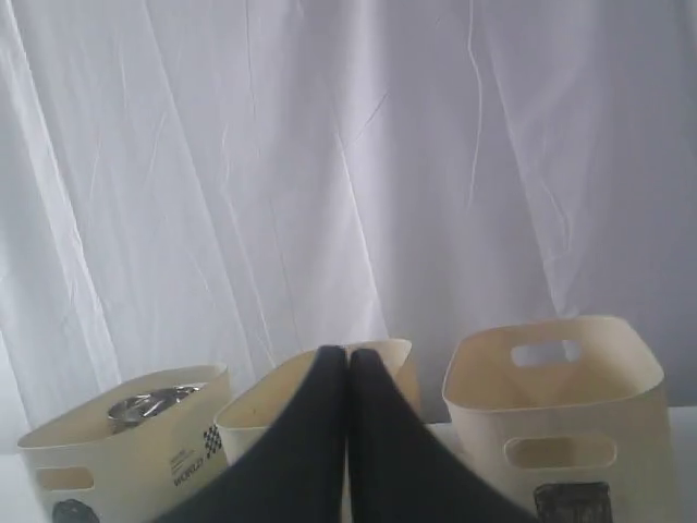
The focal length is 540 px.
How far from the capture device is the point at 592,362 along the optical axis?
2.010 feet

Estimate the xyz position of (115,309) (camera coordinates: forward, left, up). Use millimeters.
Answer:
(1011, 433, -129)

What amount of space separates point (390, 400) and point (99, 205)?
1.02 m

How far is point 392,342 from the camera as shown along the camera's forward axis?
0.70 metres

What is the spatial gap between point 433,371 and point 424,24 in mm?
506

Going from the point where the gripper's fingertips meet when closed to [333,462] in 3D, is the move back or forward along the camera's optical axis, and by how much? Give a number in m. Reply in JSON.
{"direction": "back", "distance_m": 0.046}

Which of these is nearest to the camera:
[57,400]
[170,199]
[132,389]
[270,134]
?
[132,389]

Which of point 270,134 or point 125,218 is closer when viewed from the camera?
point 270,134

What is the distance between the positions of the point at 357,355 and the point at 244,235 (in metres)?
0.81

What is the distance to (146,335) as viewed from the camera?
3.263ft

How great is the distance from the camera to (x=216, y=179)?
907mm

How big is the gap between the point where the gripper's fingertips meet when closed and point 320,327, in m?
0.76

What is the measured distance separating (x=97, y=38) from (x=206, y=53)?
0.746ft

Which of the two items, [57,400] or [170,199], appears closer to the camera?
[170,199]

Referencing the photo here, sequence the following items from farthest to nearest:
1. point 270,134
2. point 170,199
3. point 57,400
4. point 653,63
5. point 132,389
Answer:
point 57,400
point 170,199
point 270,134
point 132,389
point 653,63

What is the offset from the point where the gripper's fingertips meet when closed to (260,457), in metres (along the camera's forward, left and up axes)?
(-0.047, 0.011, 0.003)

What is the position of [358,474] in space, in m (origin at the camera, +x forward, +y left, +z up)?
(0.081, -0.002, -0.035)

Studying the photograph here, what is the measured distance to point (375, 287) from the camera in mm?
832

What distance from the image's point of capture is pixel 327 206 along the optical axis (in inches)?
33.29

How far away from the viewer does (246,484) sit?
6.6 cm

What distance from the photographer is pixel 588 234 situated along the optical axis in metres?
0.72

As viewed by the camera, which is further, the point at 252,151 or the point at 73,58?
the point at 73,58

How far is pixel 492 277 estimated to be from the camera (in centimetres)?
77.1

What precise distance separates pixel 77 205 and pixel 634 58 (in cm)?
94.1

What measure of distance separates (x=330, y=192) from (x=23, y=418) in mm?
832

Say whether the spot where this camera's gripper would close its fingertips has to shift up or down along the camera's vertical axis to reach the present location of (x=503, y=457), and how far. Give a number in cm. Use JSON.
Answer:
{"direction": "down", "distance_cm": 13.2}

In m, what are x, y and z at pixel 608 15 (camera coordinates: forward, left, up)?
(0.687, -0.330, 0.286)
